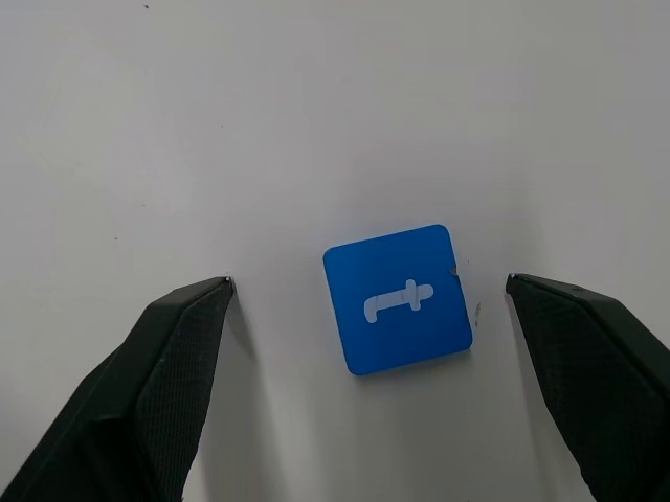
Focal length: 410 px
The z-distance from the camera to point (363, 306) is 10.3 cm.
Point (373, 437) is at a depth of 11.8 cm.
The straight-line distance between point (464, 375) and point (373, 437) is 3.2 cm.
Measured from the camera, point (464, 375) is 11.9 cm away.
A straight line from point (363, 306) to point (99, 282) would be 7.7 cm long.
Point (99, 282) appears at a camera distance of 11.9 cm.
